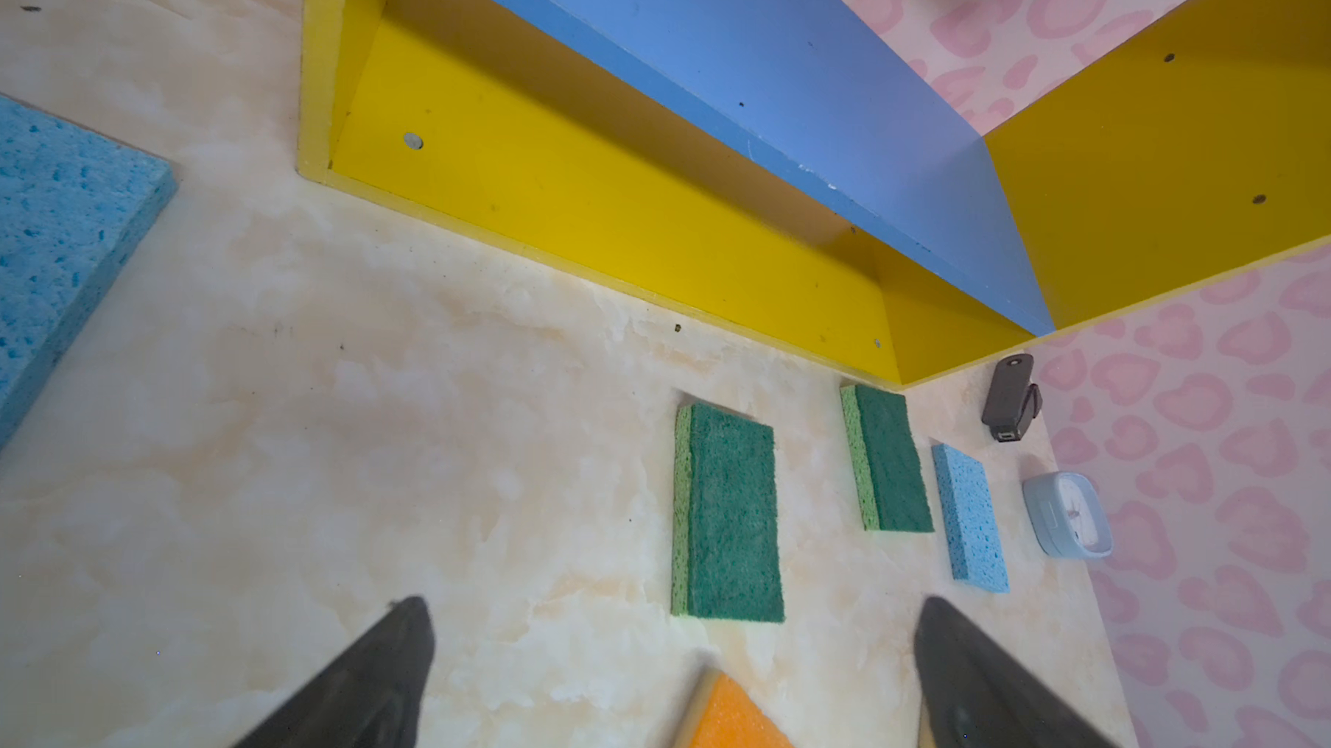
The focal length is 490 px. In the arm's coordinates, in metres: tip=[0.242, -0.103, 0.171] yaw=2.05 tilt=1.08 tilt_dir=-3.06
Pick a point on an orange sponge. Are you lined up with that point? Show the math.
Orange sponge: at (728, 746)
Going straight down, the gripper lands at: (435, 628)
Error right in the picture ≈ 0.145 m
Error up in the picture ≈ -0.051 m
Picture right, in the arm's axes = (cos(yaw), sin(yaw)) = (cos(2.05), sin(2.05)) = (-0.461, 0.887)
Picture up, in the arm's axes = (-sin(yaw), cos(yaw)) = (-0.887, -0.461)
Move = error right * picture right + error up * picture up = 0.145 * (-0.461, 0.887) + (-0.051) * (-0.887, -0.461) = (-0.022, 0.152) m
Target = tip + move = (0.242, -0.103) + (-0.022, 0.152) = (0.220, 0.049) m
Length of the move = sqrt((-0.022)^2 + 0.152^2) = 0.154 m
Lined up (within 0.02 m)? 0.154 >= 0.02, so no
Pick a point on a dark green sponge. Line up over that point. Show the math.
Dark green sponge: at (723, 461)
Going straight down, the gripper lands at: (435, 628)
Error right in the picture ≈ 0.151 m
Error up in the picture ≈ 0.086 m
Picture right, in the arm's axes = (cos(yaw), sin(yaw)) = (cos(2.05), sin(2.05)) = (-0.461, 0.887)
Picture up, in the arm's axes = (-sin(yaw), cos(yaw)) = (-0.887, -0.461)
Move = error right * picture right + error up * picture up = 0.151 * (-0.461, 0.887) + 0.086 * (-0.887, -0.461) = (-0.146, 0.094) m
Target = tip + move = (0.242, -0.103) + (-0.146, 0.094) = (0.096, -0.009) m
Length of the move = sqrt((-0.146)^2 + 0.094^2) = 0.174 m
Lined up already (within 0.02 m)? 0.174 >= 0.02, so no
